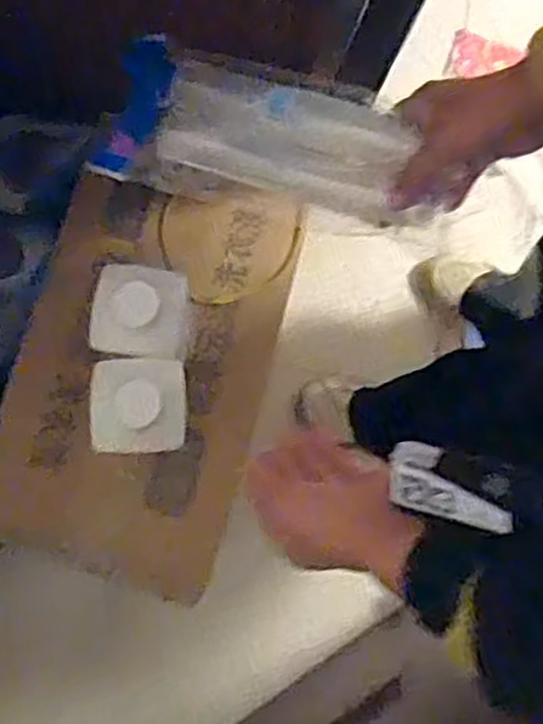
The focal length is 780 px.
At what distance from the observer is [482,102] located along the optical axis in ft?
1.630

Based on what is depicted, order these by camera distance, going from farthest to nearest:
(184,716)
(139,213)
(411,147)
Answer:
(184,716), (139,213), (411,147)

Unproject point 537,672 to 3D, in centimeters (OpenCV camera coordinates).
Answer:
(19.7, 22.5, 64.2)

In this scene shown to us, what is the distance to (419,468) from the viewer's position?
42.4 centimetres

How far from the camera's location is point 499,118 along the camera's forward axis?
19.36 inches

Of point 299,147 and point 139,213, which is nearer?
point 299,147

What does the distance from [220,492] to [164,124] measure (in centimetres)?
43.7

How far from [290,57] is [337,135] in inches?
3.40

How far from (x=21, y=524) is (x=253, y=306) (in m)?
0.336

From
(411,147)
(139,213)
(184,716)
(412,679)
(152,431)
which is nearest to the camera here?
(411,147)

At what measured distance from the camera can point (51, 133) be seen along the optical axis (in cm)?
95.5

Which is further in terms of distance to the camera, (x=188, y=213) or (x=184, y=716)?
(x=184, y=716)

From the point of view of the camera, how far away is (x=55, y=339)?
0.850 meters

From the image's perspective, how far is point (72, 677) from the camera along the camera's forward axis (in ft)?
4.178

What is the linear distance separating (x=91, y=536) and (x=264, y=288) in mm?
322

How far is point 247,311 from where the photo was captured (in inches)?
34.39

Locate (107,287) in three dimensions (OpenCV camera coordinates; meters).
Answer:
(-0.136, -0.063, 0.639)

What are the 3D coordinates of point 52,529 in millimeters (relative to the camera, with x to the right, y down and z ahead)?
(-233, 172, 861)

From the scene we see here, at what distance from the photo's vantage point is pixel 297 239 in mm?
870

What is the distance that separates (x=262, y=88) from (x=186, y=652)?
0.974 m

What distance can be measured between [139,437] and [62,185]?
1.561ft

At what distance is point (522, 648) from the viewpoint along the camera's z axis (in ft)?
2.146

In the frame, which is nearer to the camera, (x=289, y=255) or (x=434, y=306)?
(x=289, y=255)
